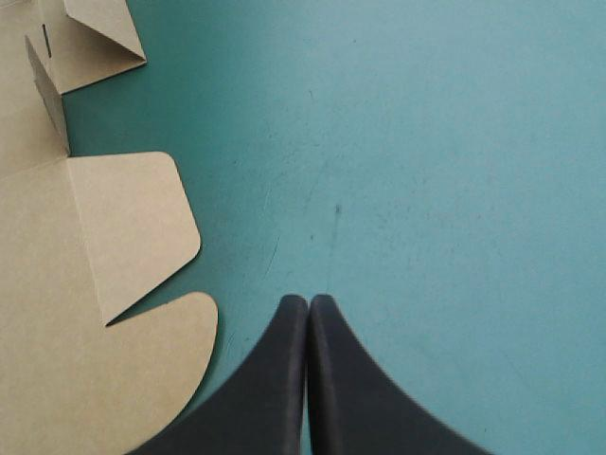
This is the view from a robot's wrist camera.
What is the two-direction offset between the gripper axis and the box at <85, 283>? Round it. 20 centimeters left; 15 centimeters down
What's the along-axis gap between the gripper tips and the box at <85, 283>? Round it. approx. 27 centimeters
